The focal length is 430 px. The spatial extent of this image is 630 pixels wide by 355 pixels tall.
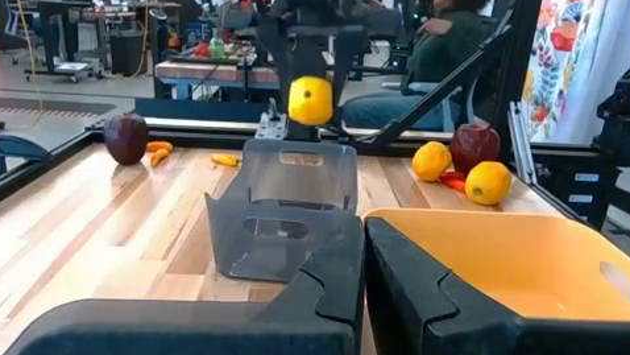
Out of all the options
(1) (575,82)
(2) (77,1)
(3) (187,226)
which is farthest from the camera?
(2) (77,1)

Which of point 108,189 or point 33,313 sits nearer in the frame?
point 33,313

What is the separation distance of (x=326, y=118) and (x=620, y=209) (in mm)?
3096

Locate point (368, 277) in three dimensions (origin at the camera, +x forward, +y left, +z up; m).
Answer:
(0.089, -0.011, -0.021)

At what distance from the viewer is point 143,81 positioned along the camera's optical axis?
5.318 m

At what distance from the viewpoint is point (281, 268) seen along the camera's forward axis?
394 millimetres

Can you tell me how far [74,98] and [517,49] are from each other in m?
4.748

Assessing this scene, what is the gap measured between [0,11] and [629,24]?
19.728 ft

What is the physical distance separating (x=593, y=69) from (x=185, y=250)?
11.013 ft

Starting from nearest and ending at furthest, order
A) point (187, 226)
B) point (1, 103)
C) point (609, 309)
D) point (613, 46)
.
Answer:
point (609, 309), point (187, 226), point (613, 46), point (1, 103)

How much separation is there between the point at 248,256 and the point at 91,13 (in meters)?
5.388

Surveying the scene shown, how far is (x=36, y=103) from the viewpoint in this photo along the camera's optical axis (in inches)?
165.67

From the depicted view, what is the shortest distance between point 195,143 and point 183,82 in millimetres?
1106

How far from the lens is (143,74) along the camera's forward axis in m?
5.547

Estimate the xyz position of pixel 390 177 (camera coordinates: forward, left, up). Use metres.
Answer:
(0.674, -0.120, 0.000)

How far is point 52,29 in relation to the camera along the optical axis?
4853mm

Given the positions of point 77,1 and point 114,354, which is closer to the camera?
point 114,354

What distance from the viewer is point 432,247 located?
1.184 ft

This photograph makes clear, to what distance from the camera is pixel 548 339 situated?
3.5 cm

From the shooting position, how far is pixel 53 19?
189.53 inches

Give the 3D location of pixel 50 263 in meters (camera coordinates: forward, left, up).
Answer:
(0.418, 0.254, -0.082)

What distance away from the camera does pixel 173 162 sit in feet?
2.250
